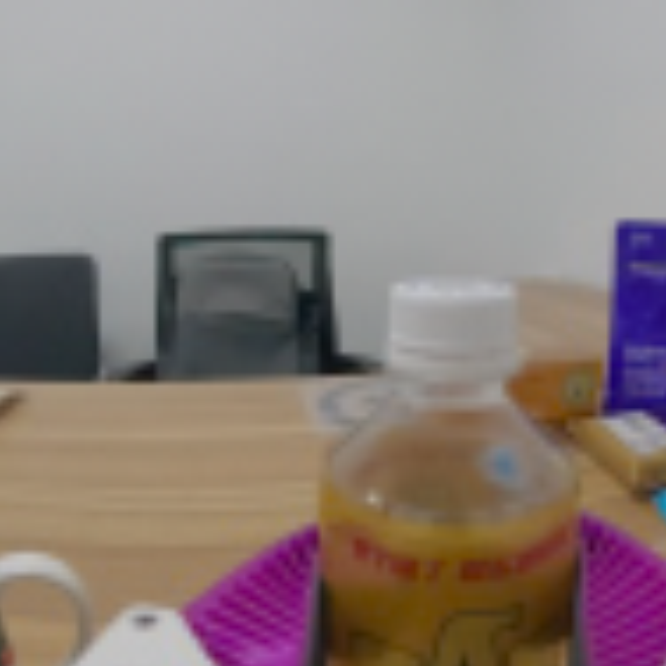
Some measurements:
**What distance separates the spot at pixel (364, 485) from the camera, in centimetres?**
11.2 centimeters.

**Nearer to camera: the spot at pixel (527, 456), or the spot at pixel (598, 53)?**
The spot at pixel (527, 456).

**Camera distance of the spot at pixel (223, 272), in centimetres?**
132.8 centimeters.

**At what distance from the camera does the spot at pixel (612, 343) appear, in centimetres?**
52.8 centimeters.

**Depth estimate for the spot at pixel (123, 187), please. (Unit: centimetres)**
165.3 centimeters.

